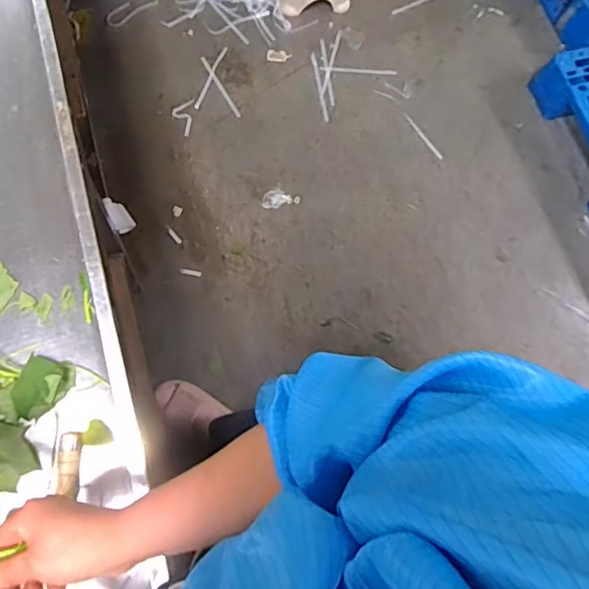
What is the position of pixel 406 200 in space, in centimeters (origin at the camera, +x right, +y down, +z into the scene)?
(30.6, -27.2, 156.7)

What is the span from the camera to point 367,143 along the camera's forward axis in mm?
1596

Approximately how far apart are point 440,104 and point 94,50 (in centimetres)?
109.7

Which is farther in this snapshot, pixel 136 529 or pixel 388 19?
pixel 388 19

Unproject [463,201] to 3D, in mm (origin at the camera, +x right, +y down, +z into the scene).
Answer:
(459, -270, 1577)

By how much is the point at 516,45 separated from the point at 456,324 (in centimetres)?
85.9

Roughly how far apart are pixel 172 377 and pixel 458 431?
1.19 metres

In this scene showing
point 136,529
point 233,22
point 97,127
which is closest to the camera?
point 136,529

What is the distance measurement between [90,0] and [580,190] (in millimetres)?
1570

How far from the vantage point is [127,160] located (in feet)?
4.82

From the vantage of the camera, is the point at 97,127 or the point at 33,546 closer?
the point at 33,546

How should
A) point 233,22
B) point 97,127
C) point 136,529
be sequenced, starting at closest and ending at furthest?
point 136,529, point 97,127, point 233,22

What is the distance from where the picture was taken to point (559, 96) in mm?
1594

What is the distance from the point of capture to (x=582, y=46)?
5.370 feet

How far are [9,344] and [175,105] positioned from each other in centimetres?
107.9

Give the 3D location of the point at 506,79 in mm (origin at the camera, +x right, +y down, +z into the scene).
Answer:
(623, -650, 1657)

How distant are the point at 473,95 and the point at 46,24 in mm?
1362

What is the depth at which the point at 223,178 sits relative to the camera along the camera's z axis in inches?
60.48

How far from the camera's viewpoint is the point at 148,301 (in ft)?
4.71

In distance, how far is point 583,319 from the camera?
1.60m

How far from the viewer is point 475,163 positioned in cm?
165.9

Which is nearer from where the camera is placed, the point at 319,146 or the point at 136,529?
the point at 136,529

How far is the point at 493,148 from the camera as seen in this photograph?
1647 millimetres
